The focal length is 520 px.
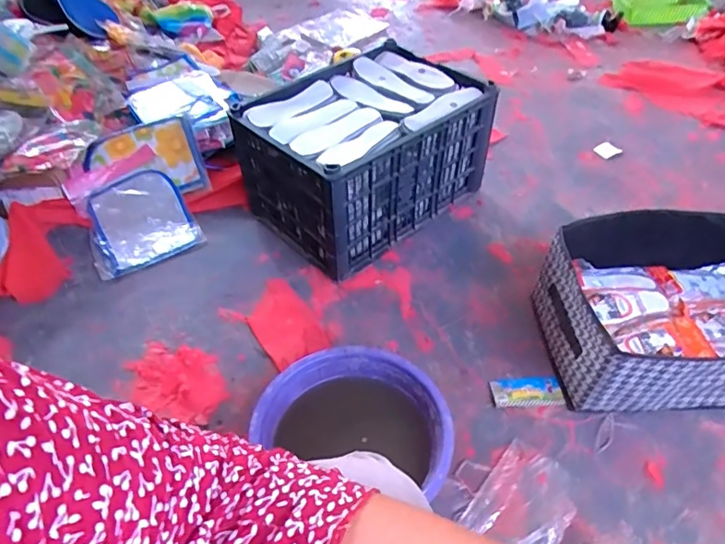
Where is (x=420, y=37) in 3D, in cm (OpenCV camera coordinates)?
(22.8, -93.0, 207.2)

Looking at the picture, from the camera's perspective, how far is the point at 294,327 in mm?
1055

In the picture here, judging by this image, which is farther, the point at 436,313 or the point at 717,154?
the point at 717,154

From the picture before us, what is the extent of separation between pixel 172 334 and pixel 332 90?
63.3 centimetres

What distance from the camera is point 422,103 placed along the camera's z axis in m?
1.141

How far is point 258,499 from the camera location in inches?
10.74

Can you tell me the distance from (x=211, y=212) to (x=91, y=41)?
990 millimetres

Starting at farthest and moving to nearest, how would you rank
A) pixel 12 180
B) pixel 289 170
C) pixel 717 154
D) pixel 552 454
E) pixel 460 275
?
pixel 717 154 > pixel 12 180 > pixel 460 275 > pixel 289 170 > pixel 552 454

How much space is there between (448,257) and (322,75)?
0.508m

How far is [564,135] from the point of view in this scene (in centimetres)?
153.7

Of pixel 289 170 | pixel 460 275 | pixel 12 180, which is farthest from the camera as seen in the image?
pixel 12 180

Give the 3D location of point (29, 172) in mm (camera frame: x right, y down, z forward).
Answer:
(-803, -239, 1262)

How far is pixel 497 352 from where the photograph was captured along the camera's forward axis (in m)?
0.992

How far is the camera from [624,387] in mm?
814

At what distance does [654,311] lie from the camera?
967 millimetres

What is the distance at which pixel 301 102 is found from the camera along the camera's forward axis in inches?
45.40

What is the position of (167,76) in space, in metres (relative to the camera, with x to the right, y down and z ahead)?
(-0.605, -0.605, 1.621)

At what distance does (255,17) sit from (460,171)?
1.535 meters

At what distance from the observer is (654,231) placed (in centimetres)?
100.5

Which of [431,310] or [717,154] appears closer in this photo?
[431,310]

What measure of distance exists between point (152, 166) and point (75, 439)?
4.143 feet

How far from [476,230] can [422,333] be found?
0.322 meters

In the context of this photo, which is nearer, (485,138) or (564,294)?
(564,294)
